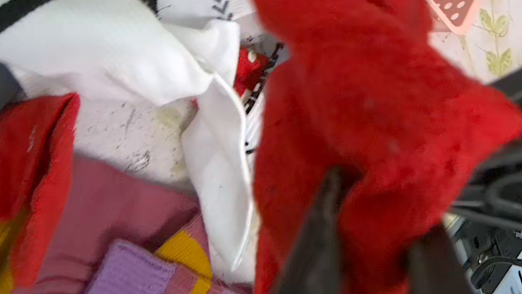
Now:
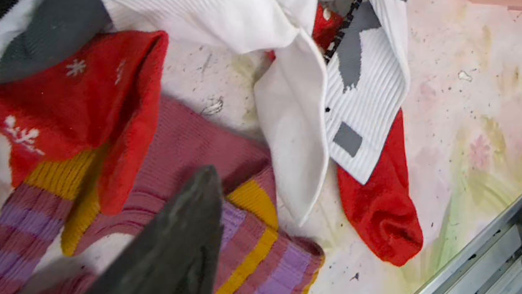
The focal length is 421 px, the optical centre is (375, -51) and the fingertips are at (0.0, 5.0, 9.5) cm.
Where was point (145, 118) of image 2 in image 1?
[55, 181]
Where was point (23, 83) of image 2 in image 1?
out of view
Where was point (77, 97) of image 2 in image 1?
out of view
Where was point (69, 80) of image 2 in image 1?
out of view
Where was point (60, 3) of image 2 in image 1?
out of view
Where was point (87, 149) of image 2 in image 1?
out of view
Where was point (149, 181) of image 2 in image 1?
[70, 247]
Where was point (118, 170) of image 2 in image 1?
[28, 240]
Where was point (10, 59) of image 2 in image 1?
out of view
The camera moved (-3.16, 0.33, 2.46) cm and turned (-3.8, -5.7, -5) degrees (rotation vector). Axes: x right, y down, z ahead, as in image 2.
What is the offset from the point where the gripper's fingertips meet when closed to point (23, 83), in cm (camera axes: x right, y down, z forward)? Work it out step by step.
Match in image 1: out of view, so can't triangulate
Estimated depth: about 21.2 cm
Right of the camera: about -17.8 cm
Down from the camera: about 6.3 cm
From the fingertips = (right, down, depth) - fingertips = (-17.8, 6.3, 21.2) - (0.0, 5.0, 9.5) = (-17.8, 1.3, 11.7) cm
Between the fingers? no
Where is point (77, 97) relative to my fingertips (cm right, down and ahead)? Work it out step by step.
Match in image 1: out of view, so can't triangulate
Estimated depth: about 22.0 cm
Right of the camera: about -15.6 cm
Down from the camera: about 7.3 cm
From the fingertips = (right, down, depth) - fingertips = (-15.6, 7.3, 22.0) - (0.0, 5.0, 9.5) = (-15.6, 2.3, 12.5) cm
Between the fingers? no
